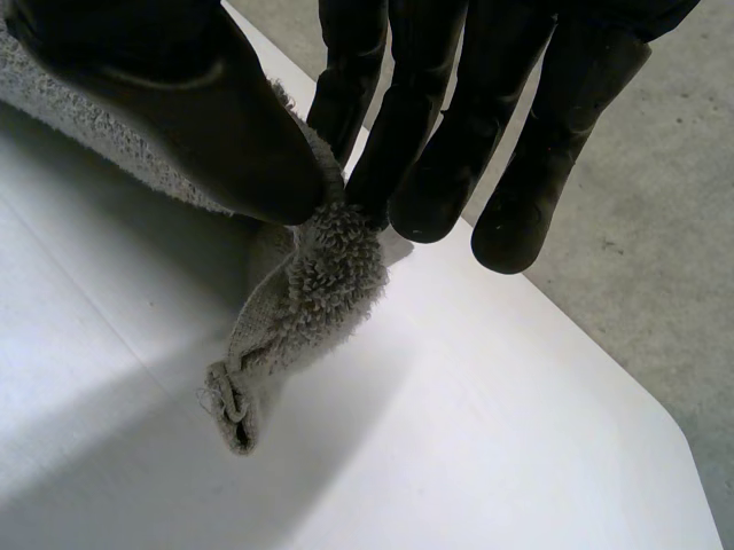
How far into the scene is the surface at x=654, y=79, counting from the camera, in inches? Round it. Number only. 21
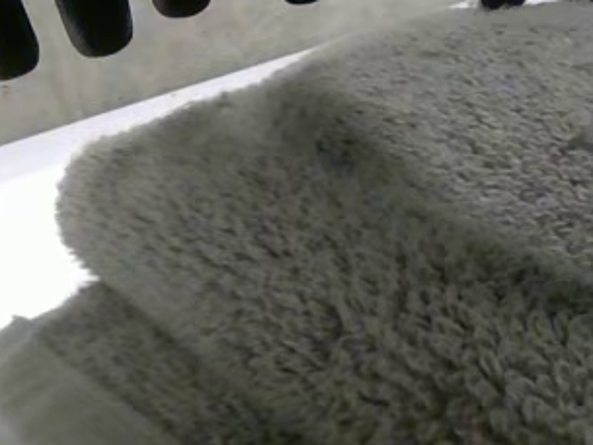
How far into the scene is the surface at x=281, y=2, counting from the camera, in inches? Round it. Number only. 27
